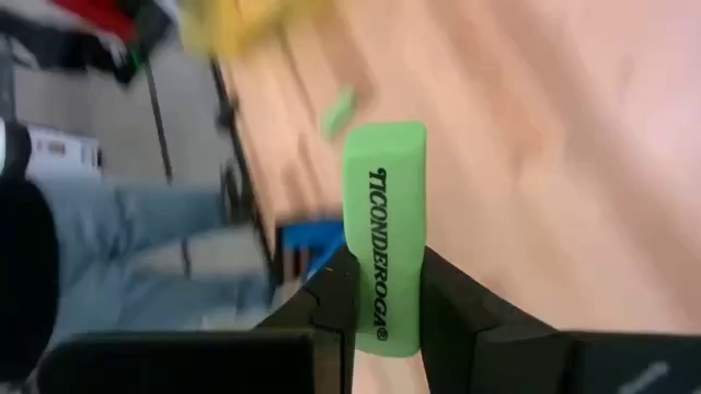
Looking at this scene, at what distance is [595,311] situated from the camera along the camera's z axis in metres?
0.279

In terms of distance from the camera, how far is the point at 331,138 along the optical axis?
17.42 inches

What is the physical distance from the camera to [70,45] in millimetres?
646

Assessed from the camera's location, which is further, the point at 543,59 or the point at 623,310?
the point at 543,59

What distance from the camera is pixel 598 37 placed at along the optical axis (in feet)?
0.958

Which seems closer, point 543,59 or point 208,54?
point 543,59

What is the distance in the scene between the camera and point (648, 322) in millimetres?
260

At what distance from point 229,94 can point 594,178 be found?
501 mm

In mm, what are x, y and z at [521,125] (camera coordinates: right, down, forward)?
(155, -66, 320)

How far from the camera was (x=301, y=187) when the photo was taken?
1.521ft

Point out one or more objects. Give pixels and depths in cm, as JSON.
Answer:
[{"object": "bright green oblong block", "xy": [383, 208], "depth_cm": 8.8}]

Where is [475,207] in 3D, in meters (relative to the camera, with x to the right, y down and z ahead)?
(0.119, 0.009, 0.337)

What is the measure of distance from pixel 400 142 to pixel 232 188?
46.8 centimetres

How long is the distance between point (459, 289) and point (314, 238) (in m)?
0.321

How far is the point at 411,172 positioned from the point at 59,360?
0.069 m

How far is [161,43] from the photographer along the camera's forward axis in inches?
27.49

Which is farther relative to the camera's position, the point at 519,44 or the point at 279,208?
the point at 279,208

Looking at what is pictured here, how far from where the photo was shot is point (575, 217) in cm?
29.2
